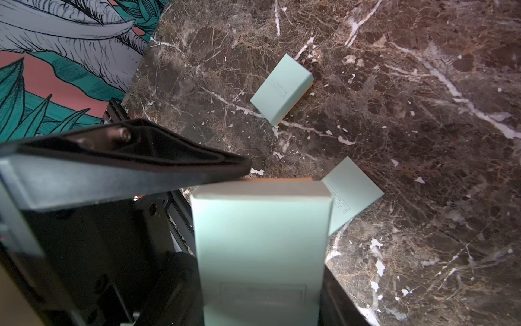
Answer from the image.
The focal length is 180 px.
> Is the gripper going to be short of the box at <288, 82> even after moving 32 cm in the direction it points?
No.
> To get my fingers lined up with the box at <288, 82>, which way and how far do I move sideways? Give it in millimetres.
40 mm right.
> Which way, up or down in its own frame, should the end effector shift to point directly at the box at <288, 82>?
Up.
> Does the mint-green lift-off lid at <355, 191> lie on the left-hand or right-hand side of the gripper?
Right.
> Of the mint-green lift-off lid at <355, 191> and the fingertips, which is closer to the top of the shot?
The mint-green lift-off lid at <355, 191>.
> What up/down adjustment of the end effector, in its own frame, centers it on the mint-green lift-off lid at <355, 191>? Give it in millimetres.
24 mm down.
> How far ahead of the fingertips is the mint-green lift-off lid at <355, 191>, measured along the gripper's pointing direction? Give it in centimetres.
About 10.7 cm.
